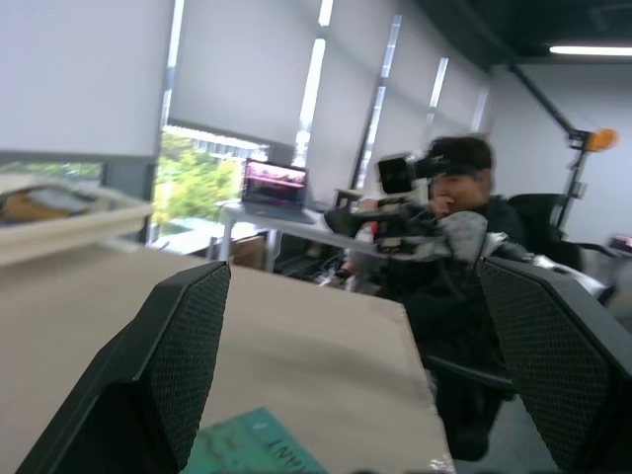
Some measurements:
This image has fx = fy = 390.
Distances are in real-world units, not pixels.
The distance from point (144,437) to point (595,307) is 82 mm.
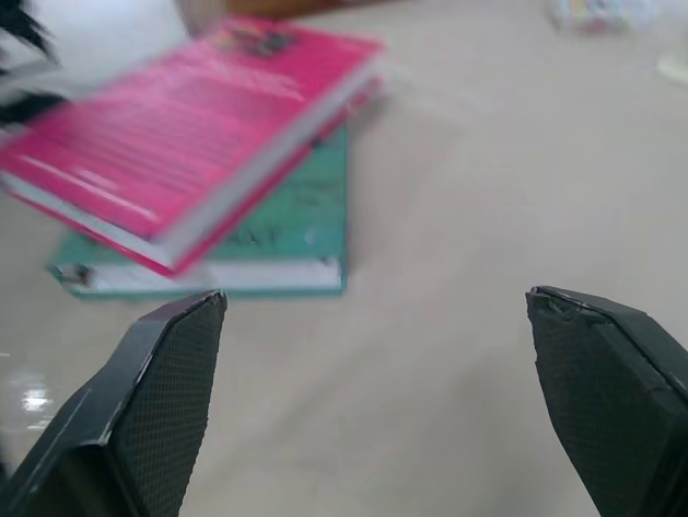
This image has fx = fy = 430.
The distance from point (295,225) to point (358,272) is 44 mm.
